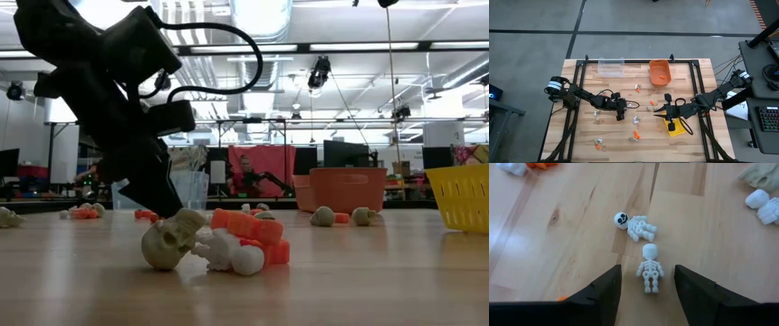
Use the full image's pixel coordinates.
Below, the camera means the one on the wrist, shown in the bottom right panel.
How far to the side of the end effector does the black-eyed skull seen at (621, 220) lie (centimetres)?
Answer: left by 2.1
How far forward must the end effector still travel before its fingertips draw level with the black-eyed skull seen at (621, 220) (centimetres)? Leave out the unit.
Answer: 1.8
